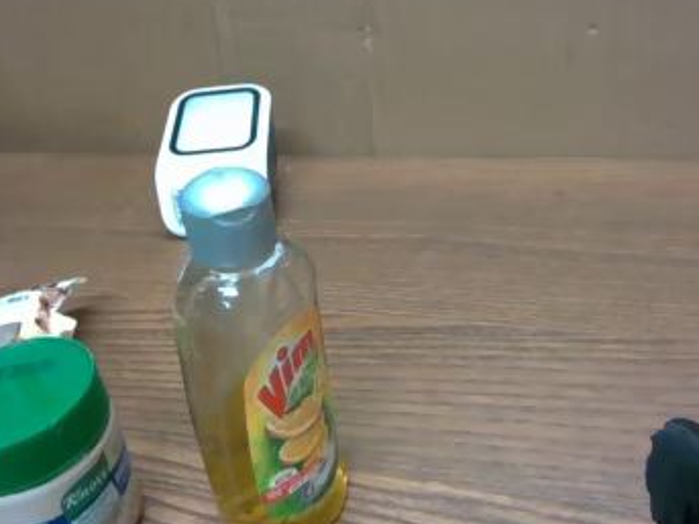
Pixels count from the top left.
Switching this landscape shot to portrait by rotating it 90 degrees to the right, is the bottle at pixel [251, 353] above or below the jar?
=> below
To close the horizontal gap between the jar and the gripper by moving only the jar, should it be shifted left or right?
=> right
